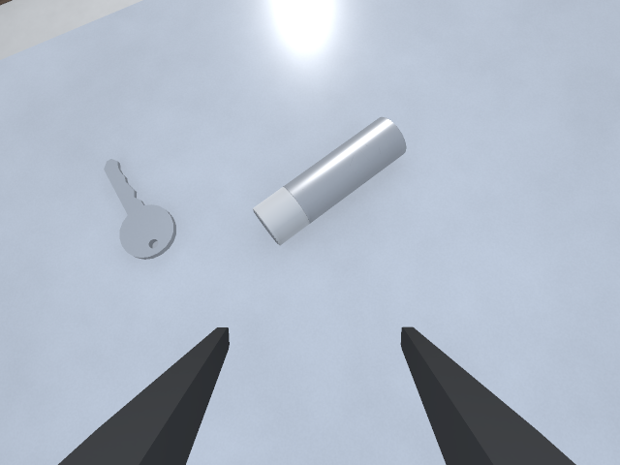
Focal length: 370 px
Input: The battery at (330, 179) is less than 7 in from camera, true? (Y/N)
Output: Y
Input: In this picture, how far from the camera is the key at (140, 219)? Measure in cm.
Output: 15.7 cm
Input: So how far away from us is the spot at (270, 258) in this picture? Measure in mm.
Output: 151 mm
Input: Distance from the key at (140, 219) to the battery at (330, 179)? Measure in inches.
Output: 3.3 in
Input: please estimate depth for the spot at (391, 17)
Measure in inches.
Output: 7.2 in
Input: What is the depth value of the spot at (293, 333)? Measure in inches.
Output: 5.6 in
